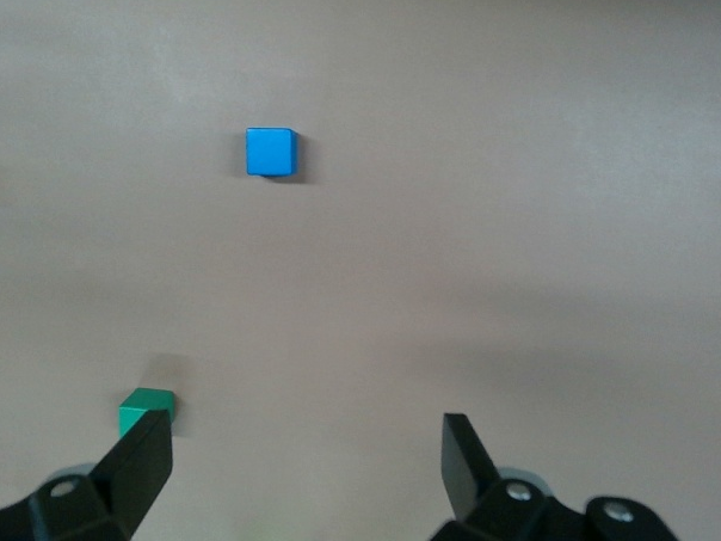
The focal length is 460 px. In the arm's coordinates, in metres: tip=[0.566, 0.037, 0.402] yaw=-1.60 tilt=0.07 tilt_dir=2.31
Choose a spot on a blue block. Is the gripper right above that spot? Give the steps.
Blue block: pixel (271, 146)
Where the gripper would land: (346, 251)
Error right in the image ≈ -0.078 m
Error up in the image ≈ 0.122 m
Image right, in the arm's axes = (cos(yaw), sin(yaw)) = (cos(-1.60), sin(-1.60)) = (-0.029, -1.000)
Image up, in the arm's axes = (-sin(yaw), cos(yaw)) = (1.000, -0.029)
Move = error right · image right + error up · image up = -0.078 · (-0.029, -1.000) + 0.122 · (1.000, -0.029) = (0.124, 0.074) m
Goal = tip + move = (0.566, 0.037) + (0.124, 0.074) = (0.690, 0.111) m
Length of the move = √(0.124² + 0.074²) = 0.144 m
Lined up (within 0.02 m)? 0.144 ≥ 0.02, so no
